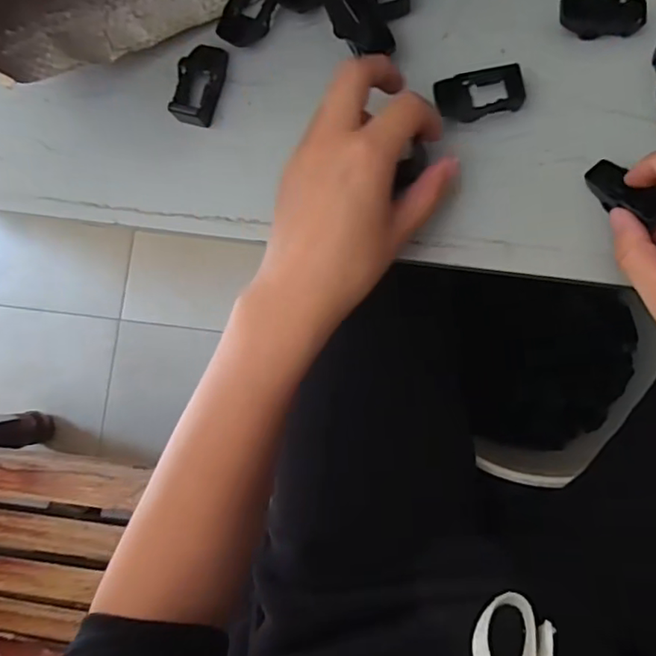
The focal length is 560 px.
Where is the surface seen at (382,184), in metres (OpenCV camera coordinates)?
(0.026, -0.068, 0.260)

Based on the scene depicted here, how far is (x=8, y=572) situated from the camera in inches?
26.36

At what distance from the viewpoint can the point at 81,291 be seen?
0.953 metres

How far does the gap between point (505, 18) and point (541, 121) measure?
7.0 centimetres

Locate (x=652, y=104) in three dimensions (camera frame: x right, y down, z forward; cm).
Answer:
(18.2, -12.5, 29.4)

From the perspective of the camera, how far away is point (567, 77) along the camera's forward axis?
0.304 m

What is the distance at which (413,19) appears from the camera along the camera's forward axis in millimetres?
321

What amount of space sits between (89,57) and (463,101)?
22.4cm

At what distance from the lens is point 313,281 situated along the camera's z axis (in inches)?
10.44

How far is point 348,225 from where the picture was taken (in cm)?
26.1

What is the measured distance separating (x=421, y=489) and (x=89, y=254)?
0.726 meters

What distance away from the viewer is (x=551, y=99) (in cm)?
30.4

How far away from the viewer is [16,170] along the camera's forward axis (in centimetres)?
36.6

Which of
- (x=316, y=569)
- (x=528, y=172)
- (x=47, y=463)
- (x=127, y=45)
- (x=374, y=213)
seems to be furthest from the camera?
(x=47, y=463)

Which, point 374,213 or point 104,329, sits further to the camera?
point 104,329

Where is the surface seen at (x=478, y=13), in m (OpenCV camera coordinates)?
(0.090, -0.189, 0.318)

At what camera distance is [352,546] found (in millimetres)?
426

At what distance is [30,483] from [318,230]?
53.2 cm

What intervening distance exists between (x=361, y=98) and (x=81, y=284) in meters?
0.806

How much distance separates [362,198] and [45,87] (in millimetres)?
244

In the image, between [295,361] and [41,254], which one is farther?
[41,254]

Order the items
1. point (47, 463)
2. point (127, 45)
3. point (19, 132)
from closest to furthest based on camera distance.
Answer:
point (127, 45), point (19, 132), point (47, 463)

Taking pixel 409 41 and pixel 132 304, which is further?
pixel 132 304
